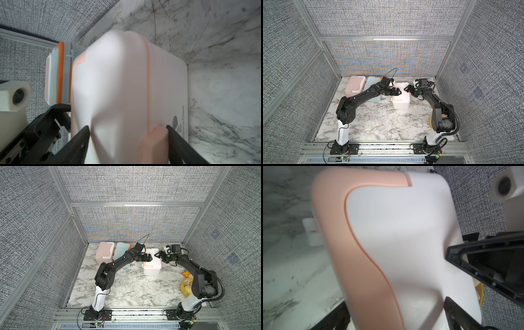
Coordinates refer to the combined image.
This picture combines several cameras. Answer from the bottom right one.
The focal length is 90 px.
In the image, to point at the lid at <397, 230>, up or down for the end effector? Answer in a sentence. Aiming the end effector at the lid at <397, 230> requires, in the camera image, a move up.
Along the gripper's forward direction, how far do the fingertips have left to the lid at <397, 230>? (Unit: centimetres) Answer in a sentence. Moving straight along its axis, the tool tip reaches the level of the lid at <397, 230> after 0.7 cm.
